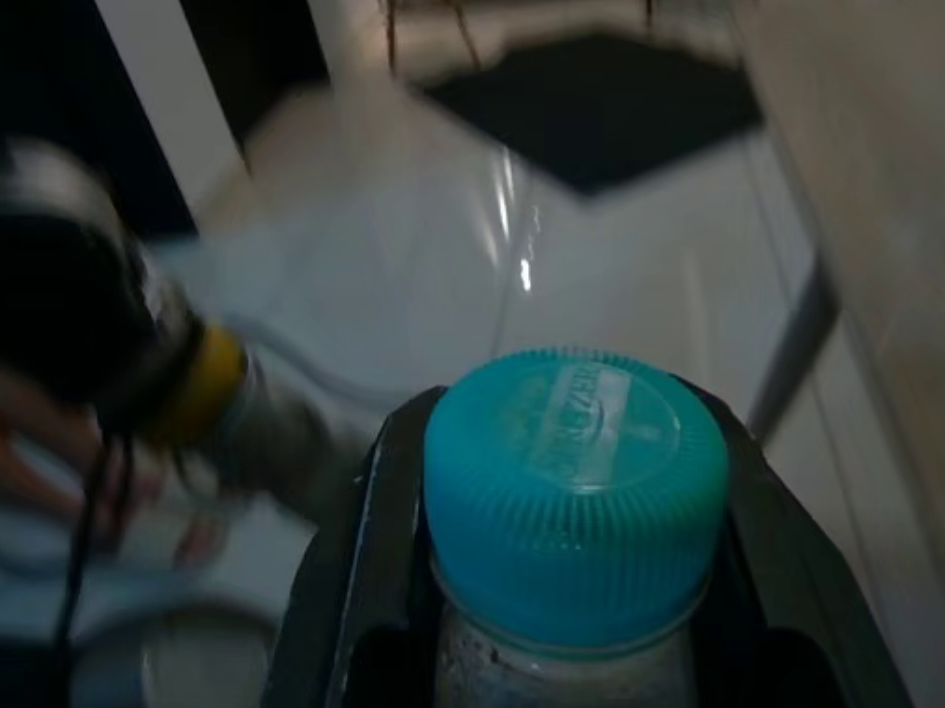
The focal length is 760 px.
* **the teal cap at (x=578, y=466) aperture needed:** 1.0 in.
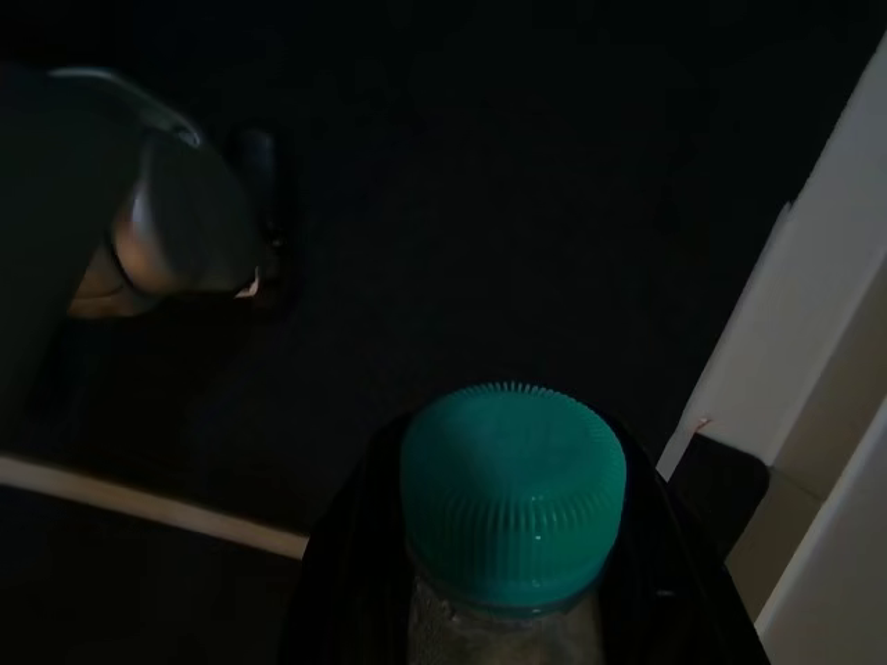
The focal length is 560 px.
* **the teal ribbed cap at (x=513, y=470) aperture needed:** 1.1 in.
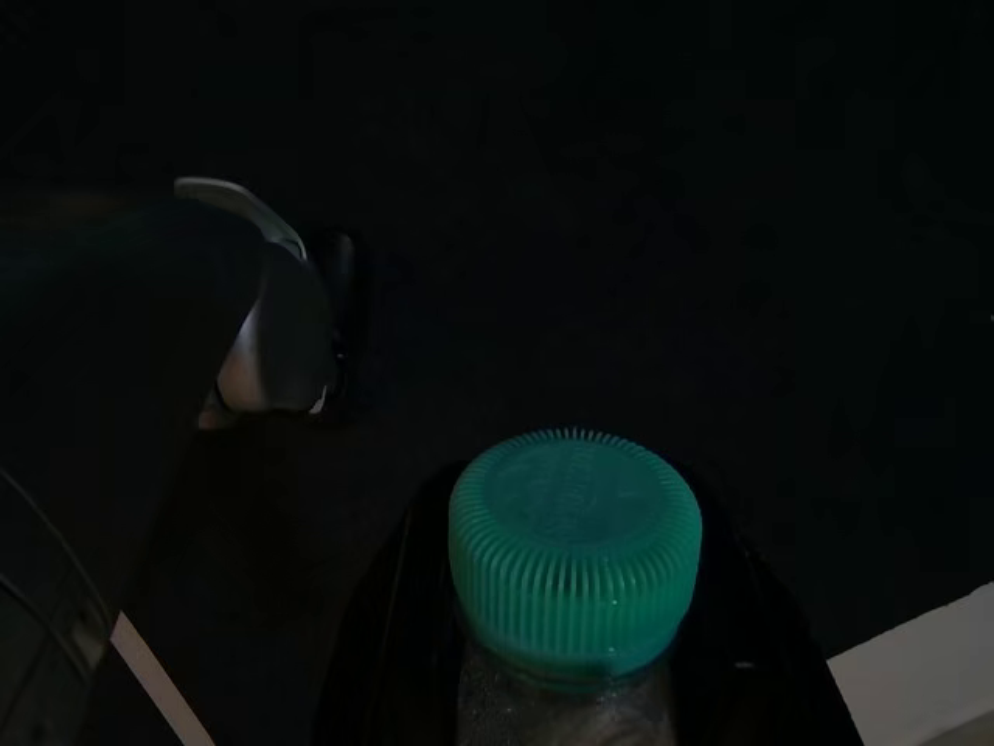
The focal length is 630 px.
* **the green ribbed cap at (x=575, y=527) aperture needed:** 1.0 in.
